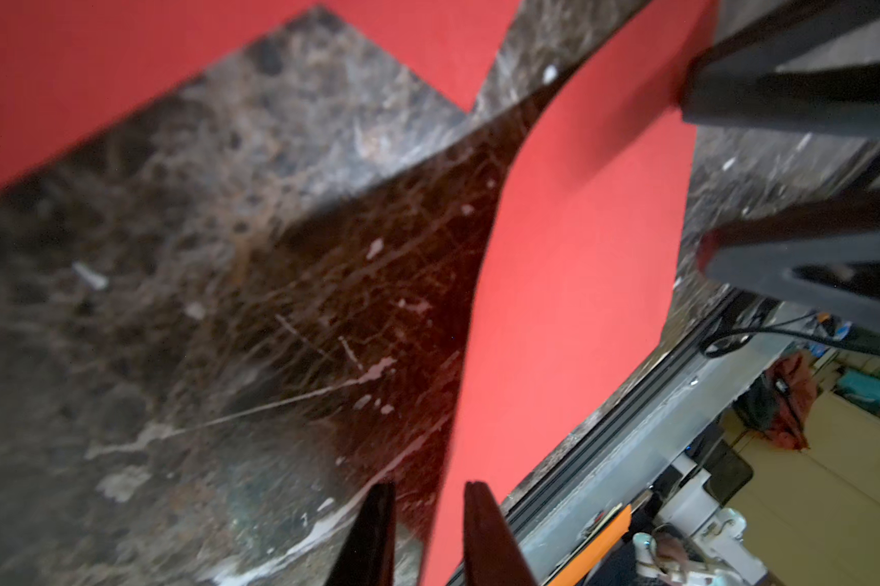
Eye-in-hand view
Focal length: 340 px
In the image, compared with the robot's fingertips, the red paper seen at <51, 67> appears higher.
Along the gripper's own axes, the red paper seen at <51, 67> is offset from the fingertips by 4.2 centimetres to the left, 9.3 centimetres up and 1.7 centimetres back.
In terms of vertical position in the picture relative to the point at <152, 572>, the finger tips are further up.
